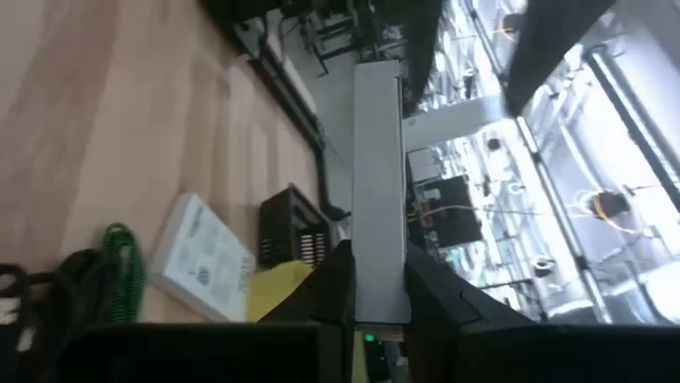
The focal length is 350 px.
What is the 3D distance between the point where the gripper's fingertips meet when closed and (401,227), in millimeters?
19

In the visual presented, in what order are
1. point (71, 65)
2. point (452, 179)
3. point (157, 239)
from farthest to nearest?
point (452, 179)
point (157, 239)
point (71, 65)

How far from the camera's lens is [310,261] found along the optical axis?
545mm

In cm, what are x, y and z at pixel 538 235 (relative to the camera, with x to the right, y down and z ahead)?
(207.7, 45.1, 363.0)

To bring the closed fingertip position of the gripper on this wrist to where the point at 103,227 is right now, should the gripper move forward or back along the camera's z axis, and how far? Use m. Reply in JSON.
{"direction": "forward", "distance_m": 0.125}

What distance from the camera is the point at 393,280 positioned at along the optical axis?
3.45 inches

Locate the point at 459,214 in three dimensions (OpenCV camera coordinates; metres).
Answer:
(1.024, 0.186, 3.001)

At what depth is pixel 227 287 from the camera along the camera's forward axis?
0.324 m

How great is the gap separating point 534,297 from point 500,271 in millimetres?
387

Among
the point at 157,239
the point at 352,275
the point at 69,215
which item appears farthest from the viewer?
the point at 157,239

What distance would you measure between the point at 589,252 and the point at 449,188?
1629 mm

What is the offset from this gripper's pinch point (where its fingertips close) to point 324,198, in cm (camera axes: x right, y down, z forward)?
(-4.7, -0.7, 62.5)

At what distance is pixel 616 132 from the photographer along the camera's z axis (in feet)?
10.535

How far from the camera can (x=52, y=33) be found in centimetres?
23.1

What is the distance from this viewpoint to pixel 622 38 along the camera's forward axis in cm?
320.3

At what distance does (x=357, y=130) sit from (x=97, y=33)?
0.896ft

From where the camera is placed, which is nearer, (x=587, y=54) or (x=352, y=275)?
(x=352, y=275)

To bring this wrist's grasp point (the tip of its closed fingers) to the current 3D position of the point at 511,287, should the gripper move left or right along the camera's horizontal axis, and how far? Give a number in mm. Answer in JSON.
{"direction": "right", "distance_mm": 1724}

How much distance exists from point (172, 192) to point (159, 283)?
0.083 m

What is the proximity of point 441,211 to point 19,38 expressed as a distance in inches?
118.91

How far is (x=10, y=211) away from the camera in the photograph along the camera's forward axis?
0.601 ft

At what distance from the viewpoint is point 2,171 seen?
184 mm

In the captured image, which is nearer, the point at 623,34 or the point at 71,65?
the point at 71,65

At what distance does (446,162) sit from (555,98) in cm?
134.9

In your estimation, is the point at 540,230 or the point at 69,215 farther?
the point at 540,230

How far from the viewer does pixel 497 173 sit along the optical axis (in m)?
3.958

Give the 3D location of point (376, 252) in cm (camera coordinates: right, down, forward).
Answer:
(0.9, 1.6, 9.2)
